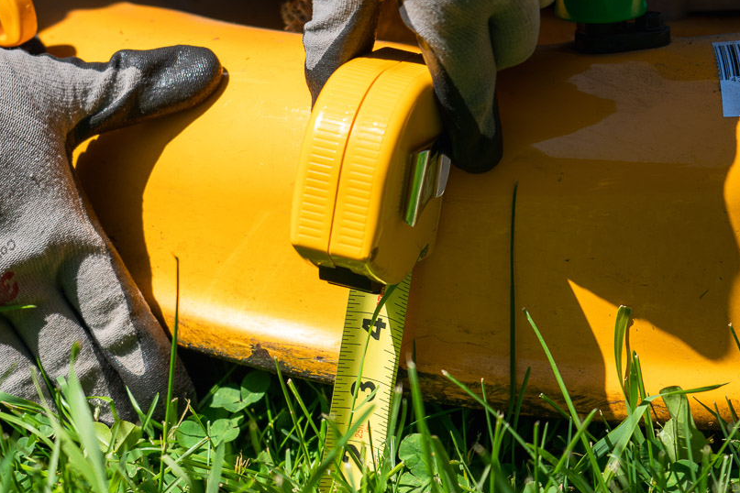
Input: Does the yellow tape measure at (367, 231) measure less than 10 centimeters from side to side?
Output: Yes.
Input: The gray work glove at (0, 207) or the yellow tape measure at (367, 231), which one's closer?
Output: The yellow tape measure.
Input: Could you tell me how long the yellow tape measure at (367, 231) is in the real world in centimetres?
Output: 14.1 centimeters.
